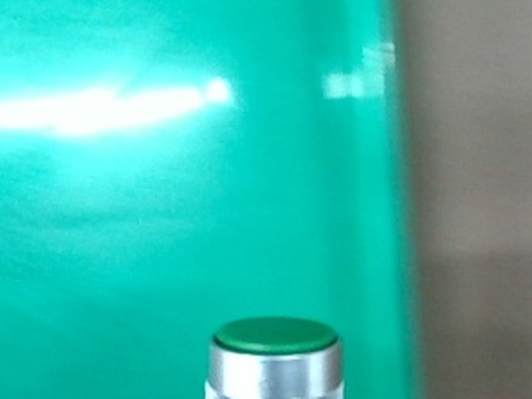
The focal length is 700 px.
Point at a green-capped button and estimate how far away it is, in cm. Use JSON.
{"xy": [271, 336], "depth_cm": 14.2}
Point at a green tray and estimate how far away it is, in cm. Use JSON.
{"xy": [67, 87], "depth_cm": 25.2}
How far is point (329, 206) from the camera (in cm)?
24.8
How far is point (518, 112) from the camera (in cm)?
23.8
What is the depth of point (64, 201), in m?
0.261
